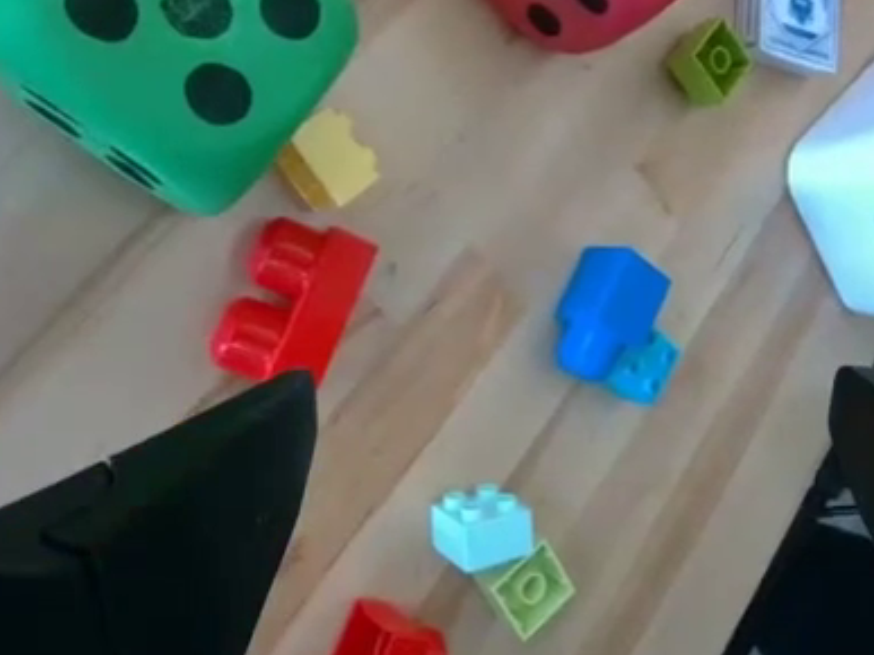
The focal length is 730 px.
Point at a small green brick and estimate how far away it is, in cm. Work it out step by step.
Position in the image: (525, 588)
Endpoints: (496, 611), (562, 569)
Span in pixels = sqrt((562 - 496)^2 + (611 - 569)^2) = 78 px
Actual span: about 3.5 cm
Distance = focal length * actual span / span in pixels = 730 * 3.5 / 78 = 32.8 cm
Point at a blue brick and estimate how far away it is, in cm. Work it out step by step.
Position in the image: (615, 294)
Endpoints: (579, 375), (635, 252)
Span in pixels = sqrt((635 - 579)^2 + (375 - 252)^2) = 135 px
Actual span: about 6.1 cm
Distance = focal length * actual span / span in pixels = 730 * 6.1 / 135 = 33.0 cm
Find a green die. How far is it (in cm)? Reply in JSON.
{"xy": [163, 21], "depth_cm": 18.7}
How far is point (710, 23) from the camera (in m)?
0.37
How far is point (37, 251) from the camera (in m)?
0.24
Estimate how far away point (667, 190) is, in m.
0.38
